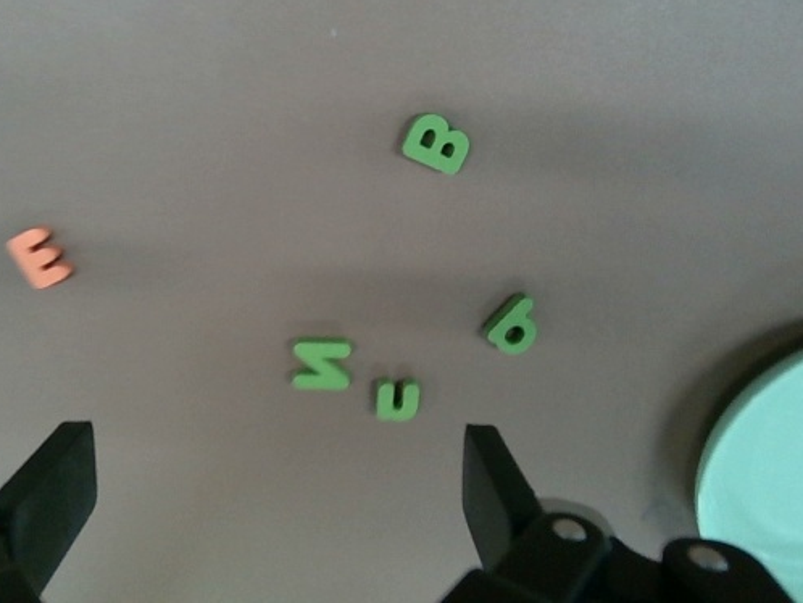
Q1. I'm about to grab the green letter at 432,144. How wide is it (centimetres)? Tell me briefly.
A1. Measured across, the green letter at 432,144 comes to 3.3 cm.

